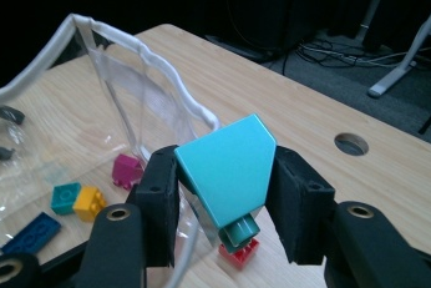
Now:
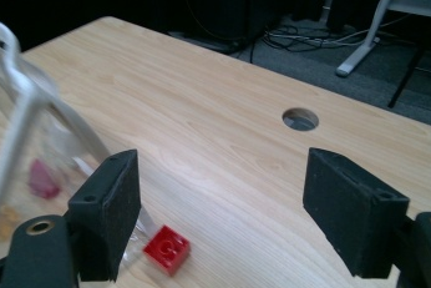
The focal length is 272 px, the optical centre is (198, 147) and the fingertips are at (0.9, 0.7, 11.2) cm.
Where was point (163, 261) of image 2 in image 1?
[234, 257]
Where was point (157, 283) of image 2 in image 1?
[228, 274]
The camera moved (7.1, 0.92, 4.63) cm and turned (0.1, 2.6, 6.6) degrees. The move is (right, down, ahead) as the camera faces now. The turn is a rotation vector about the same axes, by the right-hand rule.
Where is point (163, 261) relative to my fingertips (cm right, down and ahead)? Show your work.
Same point in image 1: (234, 257)
Lens distortion: small
Without the rotation = (234, 257) rotated by (-0.1, -2.6, -6.6) degrees = (234, 253)
Disparity in x = 234 - 163 = 71 px
Pixels from centre = 234 - 198 = 36 px
Depth = (focal length × move right - pixels from centre × move ahead) / disparity = (272 × 7.1 - 36 × 4.63) / 71 = (1931.2 - 166.68) / 71 = 1764.52 / 71 = 24.9 cm
Right of the camera = (x - centre x) × depth / focal length = (163 - 198) × 24.9 / 272 = -3.2 cm
Down from the camera = (y - centre y) × depth / focal length = (261 - 147) × 24.9 / 272 = 10.4 cm
Offset = (right, down, depth) - fingertips = (-3.2, 10.4, 24.9) - (0.9, 0.7, 11.2) = (-4.1, 9.7, 13.7) cm
If I closed now, would that point be between the fingertips? no
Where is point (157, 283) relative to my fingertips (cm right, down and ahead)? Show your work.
Same point in image 1: (228, 274)
Lens distortion: small
Without the rotation = (228, 274) rotated by (-0.1, -2.6, -6.6) degrees = (230, 270)
Disparity in x = 230 - 157 = 73 px
Pixels from centre = 230 - 198 = 32 px
Depth = (focal length × move right - pixels from centre × move ahead) / disparity = (272 × 7.1 - 32 × 4.63) / 73 = (1931.2 - 148.16) / 73 = 1783.04 / 73 = 24.4 cm
Right of the camera = (x - centre x) × depth / focal length = (157 - 198) × 24.4 / 272 = -3.7 cm
Down from the camera = (y - centre y) × depth / focal length = (283 - 147) × 24.4 / 272 = 12.2 cm
Offset = (right, down, depth) - fingertips = (-3.7, 12.2, 24.4) - (0.9, 0.7, 11.2) = (-4.6, 11.5, 13.2) cm
If I closed now, would that point be between the fingertips? no
